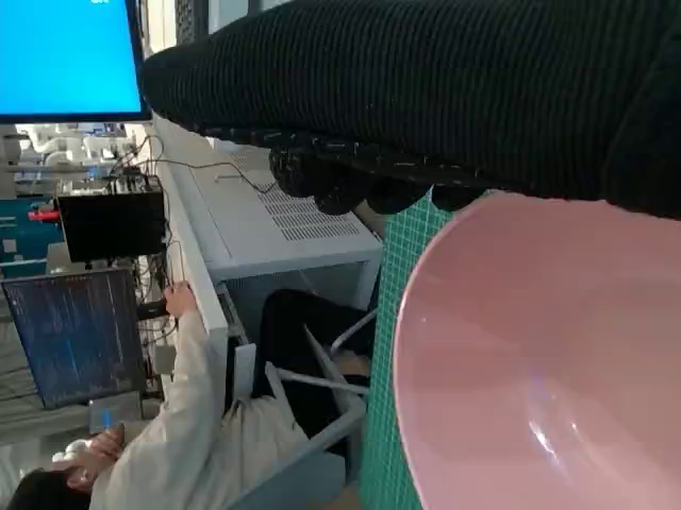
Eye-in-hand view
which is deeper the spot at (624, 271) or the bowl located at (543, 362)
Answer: bowl located at (543, 362)
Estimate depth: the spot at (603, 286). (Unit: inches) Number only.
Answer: 5.6
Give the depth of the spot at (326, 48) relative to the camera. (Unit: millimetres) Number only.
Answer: 64
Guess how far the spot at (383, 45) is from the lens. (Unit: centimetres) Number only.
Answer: 6.0
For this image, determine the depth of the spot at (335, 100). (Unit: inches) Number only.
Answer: 2.6
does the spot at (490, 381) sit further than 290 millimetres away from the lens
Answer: no
